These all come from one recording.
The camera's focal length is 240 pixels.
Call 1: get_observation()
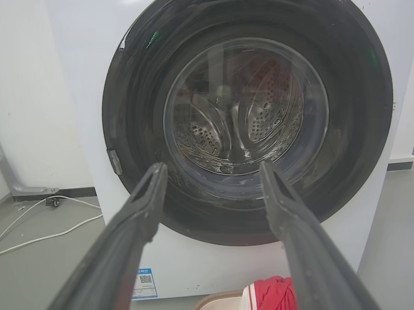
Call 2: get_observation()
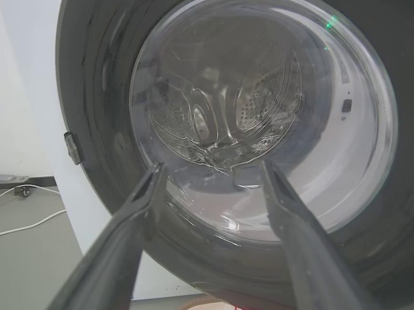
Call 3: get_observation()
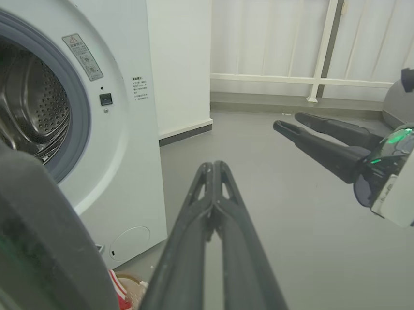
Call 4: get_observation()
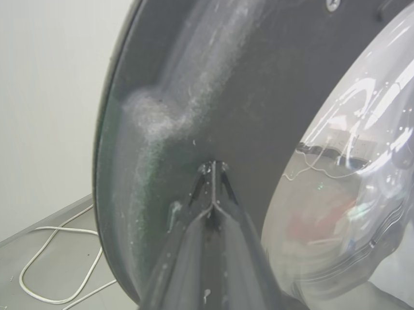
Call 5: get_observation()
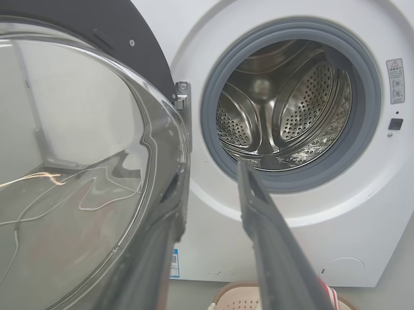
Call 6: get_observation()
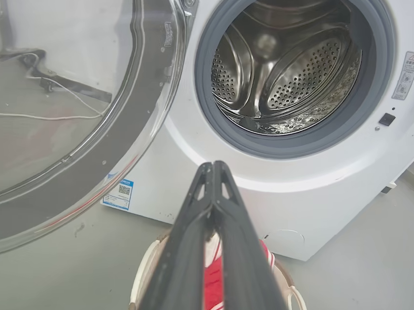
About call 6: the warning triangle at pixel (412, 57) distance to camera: 36.5 cm.
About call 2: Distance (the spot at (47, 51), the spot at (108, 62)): 8.6 cm.
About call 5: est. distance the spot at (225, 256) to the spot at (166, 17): 53.4 cm.
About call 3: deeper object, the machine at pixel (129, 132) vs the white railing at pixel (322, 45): The white railing.
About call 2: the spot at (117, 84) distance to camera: 33.4 cm.
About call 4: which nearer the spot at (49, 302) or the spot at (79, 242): The spot at (49, 302).
